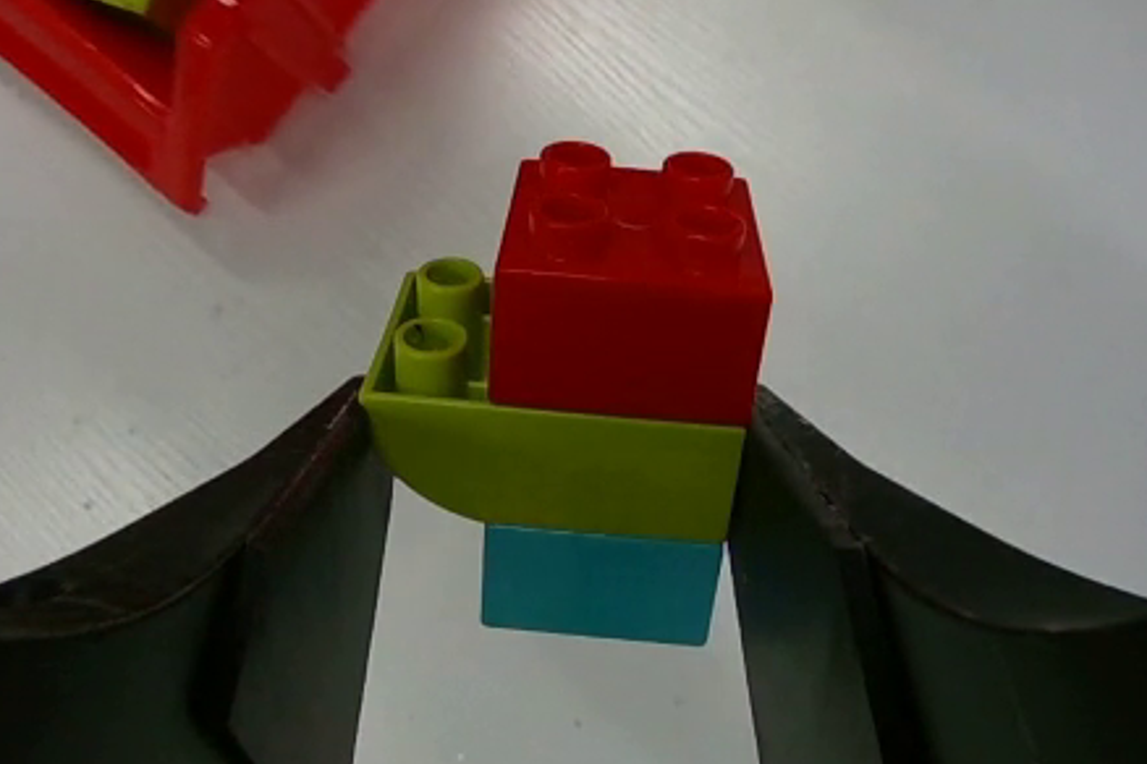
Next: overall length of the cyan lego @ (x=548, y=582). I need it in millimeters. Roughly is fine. In real life, the cyan lego @ (x=548, y=582) is about 32 mm long.
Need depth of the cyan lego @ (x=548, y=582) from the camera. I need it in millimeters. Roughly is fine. The cyan lego @ (x=548, y=582) appears at a camera distance of 139 mm.
